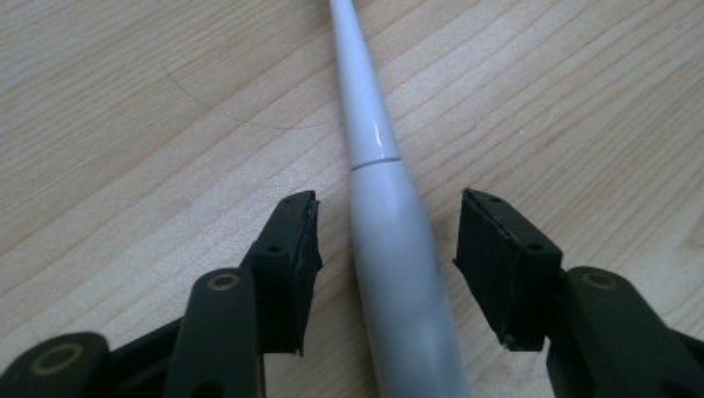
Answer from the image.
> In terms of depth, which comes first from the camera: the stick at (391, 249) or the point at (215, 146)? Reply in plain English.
Weighing the stick at (391, 249) against the point at (215, 146) for camera distance, the nearer is the stick at (391, 249).
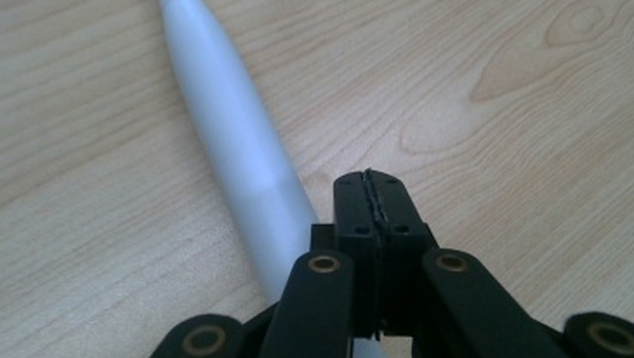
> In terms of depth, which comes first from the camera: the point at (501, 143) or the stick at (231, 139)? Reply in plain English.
Weighing the point at (501, 143) against the stick at (231, 139) for camera distance, the nearer is the stick at (231, 139).
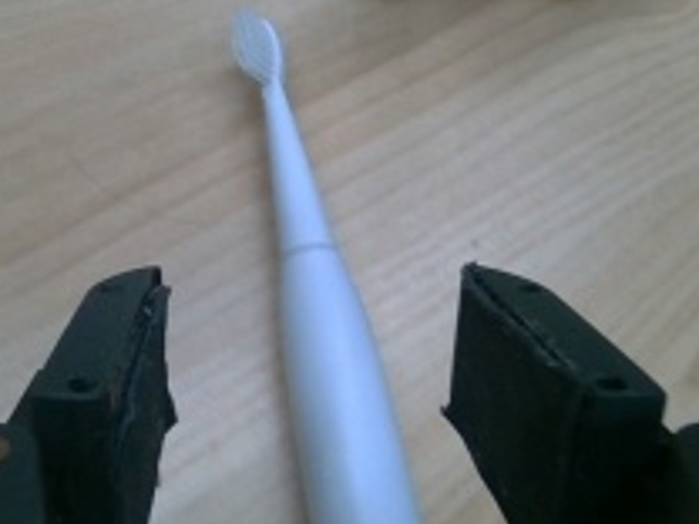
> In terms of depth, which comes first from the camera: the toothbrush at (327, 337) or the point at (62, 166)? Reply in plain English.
Weighing the toothbrush at (327, 337) against the point at (62, 166) for camera distance, the nearer is the toothbrush at (327, 337).
